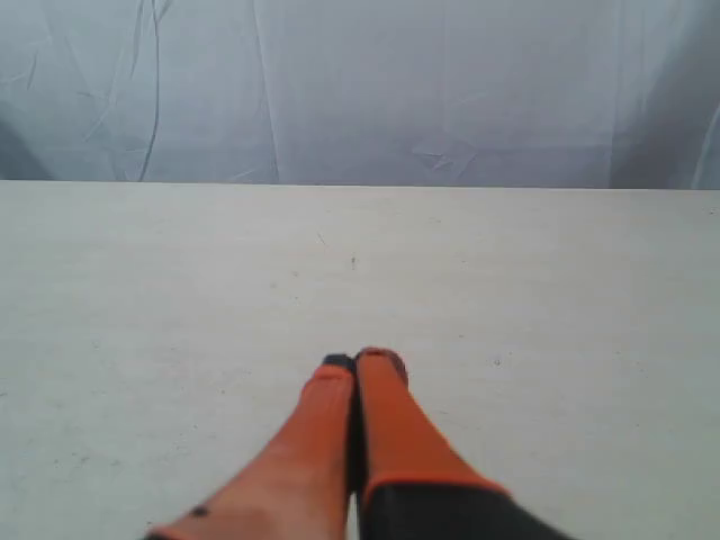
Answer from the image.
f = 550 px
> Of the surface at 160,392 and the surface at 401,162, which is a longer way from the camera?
the surface at 401,162
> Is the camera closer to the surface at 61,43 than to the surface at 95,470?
no
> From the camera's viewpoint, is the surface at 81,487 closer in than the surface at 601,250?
yes
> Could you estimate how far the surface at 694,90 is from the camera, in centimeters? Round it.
about 69 cm
